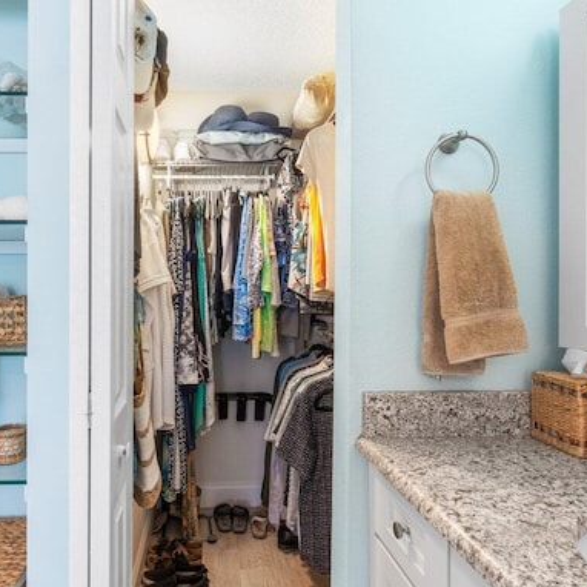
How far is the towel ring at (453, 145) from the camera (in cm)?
118.4
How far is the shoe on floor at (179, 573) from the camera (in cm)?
218.6
